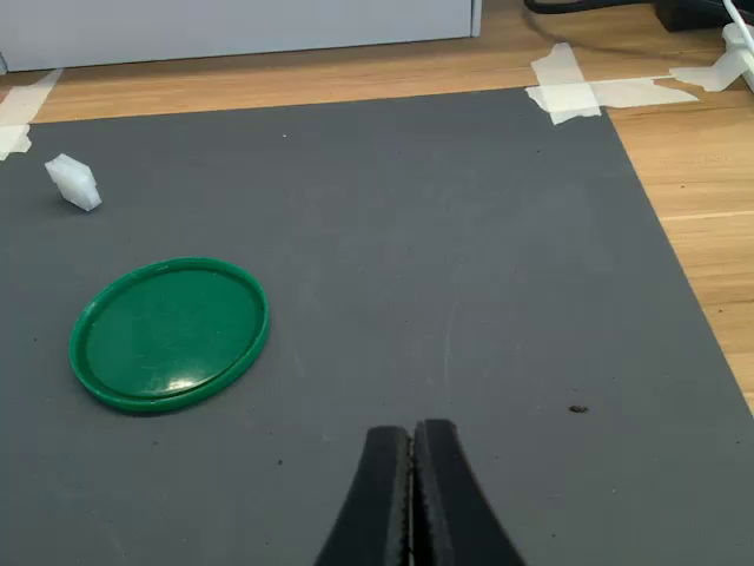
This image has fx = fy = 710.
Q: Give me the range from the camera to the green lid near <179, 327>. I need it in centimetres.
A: Roughly 33.0 cm.
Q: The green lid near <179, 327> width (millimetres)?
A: Something like 87 mm.
